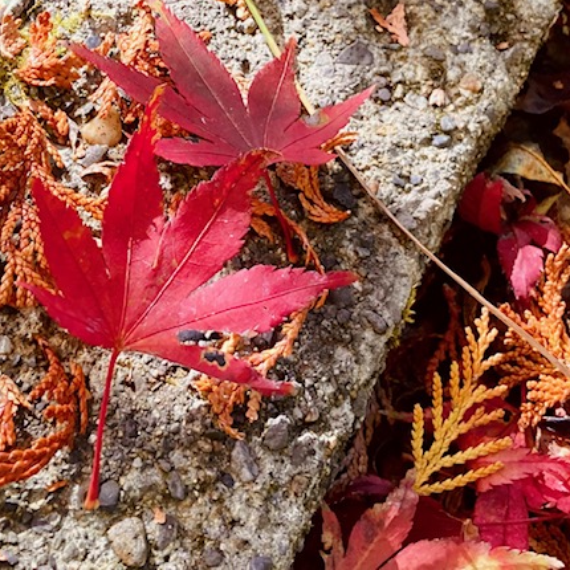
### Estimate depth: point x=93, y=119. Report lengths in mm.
221 mm

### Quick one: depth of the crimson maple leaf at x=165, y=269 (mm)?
189 mm

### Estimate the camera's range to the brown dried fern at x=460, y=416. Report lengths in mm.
220 mm

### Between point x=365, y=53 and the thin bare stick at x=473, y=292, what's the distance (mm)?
53 mm

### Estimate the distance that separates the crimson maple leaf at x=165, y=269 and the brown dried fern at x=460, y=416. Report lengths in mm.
66 mm

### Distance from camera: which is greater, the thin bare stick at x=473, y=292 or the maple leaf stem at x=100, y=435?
the thin bare stick

